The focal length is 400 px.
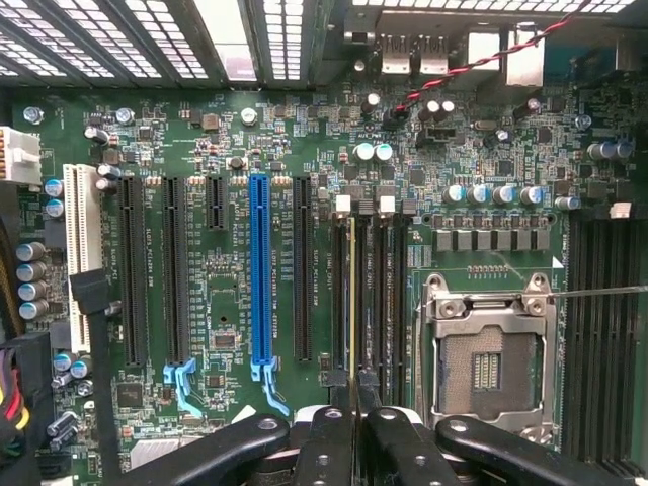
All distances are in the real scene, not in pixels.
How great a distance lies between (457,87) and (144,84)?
0.149 m

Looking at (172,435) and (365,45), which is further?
(172,435)

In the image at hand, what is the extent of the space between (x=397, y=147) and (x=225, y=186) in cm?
8.6

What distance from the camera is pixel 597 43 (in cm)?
18.5

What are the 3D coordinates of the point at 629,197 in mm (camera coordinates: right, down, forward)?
(162, -26, 208)

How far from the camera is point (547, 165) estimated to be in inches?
8.06

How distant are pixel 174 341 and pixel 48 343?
62 mm

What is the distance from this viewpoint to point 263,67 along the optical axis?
0.550ft

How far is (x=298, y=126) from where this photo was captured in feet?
0.639

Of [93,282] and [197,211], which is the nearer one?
[93,282]

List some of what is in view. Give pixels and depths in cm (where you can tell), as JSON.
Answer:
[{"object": "ram", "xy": [353, 294]}, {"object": "processor socket", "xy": [489, 370], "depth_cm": 20.7}]

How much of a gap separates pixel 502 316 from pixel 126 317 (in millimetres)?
185

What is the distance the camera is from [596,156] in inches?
7.97

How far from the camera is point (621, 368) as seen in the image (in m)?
0.212

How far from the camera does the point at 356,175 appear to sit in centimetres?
19.7

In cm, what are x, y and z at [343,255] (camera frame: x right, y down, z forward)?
(1.0, 0.4, 19.7)

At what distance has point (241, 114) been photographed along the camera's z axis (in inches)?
7.52
